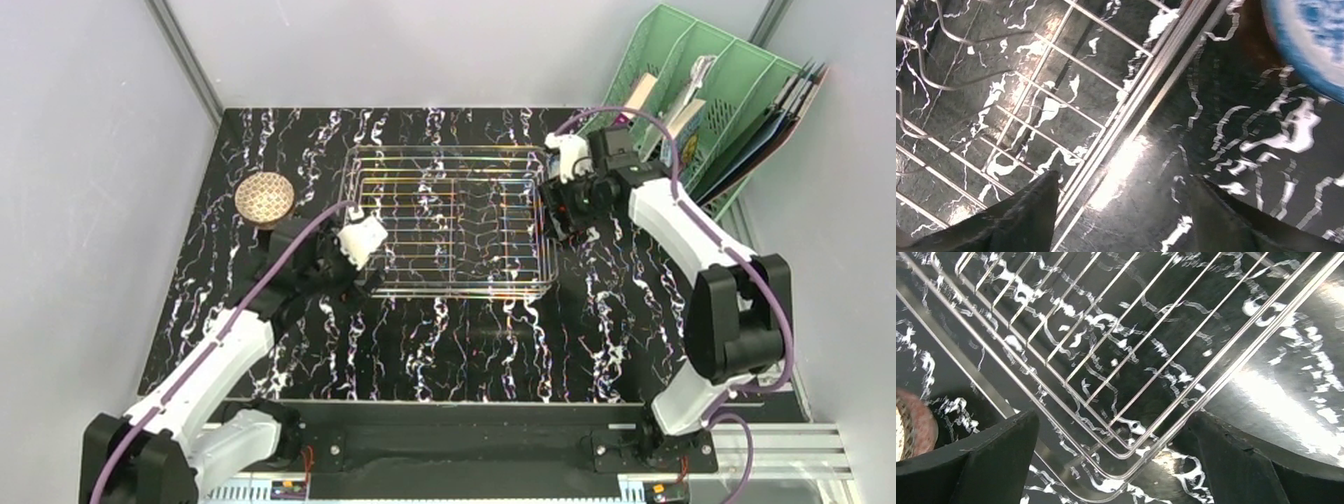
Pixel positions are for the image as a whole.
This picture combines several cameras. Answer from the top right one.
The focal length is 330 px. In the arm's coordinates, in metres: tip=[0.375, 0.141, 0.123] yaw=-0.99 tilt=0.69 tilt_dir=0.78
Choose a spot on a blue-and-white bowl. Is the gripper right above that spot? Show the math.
Blue-and-white bowl: at (1336, 18)
Spot straight below the gripper: (1145, 134)
Error right in the image ≈ 0.105 m
Error up in the image ≈ 0.076 m
Image right, in the arm's axes = (cos(yaw), sin(yaw)) = (cos(-0.99), sin(-0.99)) = (0.549, -0.836)
Image up, in the arm's axes = (-sin(yaw), cos(yaw)) = (0.836, 0.549)
Move = error right × image right + error up × image up = 0.105 × (0.549, -0.836) + 0.076 × (0.836, 0.549) = (0.121, -0.046) m
Target = tip + move = (0.375, 0.141) + (0.121, -0.046) = (0.496, 0.095) m
Distance to move = √(0.121² + (-0.046)²) = 0.129 m
Lined up (within 0.02 m)? 0.129 ≥ 0.02, so no
